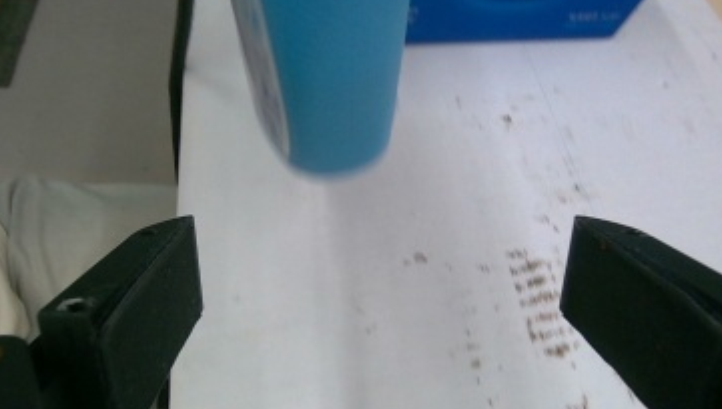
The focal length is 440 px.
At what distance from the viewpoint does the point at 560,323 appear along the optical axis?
0.943ft

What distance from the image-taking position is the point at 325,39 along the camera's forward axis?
86mm

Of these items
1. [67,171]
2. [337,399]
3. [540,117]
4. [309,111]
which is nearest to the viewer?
[309,111]

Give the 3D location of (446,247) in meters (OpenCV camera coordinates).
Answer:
(0.058, 0.030, 0.304)

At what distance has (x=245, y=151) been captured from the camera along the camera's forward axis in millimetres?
323

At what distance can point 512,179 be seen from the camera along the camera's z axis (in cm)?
33.4

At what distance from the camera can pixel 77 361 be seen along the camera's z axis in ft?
0.197

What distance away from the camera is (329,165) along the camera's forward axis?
0.115 metres

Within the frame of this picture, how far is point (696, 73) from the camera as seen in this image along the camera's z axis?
1.321 feet

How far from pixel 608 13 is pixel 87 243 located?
1.687 feet

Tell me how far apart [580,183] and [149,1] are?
1.394 meters

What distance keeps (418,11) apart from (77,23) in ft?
4.247

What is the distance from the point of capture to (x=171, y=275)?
82mm

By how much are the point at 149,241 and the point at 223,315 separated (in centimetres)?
20.1

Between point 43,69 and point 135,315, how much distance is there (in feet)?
4.667

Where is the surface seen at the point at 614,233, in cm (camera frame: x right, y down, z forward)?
(4.9, 0.6, 8.6)

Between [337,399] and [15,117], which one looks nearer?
[337,399]

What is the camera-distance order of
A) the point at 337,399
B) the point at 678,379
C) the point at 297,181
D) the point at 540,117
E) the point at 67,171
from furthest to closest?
the point at 67,171 > the point at 540,117 > the point at 297,181 > the point at 337,399 > the point at 678,379

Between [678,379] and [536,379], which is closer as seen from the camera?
[678,379]

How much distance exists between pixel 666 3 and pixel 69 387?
56.1 cm

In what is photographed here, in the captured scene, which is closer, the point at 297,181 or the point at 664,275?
the point at 664,275

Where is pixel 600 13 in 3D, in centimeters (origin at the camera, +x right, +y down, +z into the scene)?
(20.4, -16.3, 38.2)

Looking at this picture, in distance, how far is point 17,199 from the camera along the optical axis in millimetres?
421
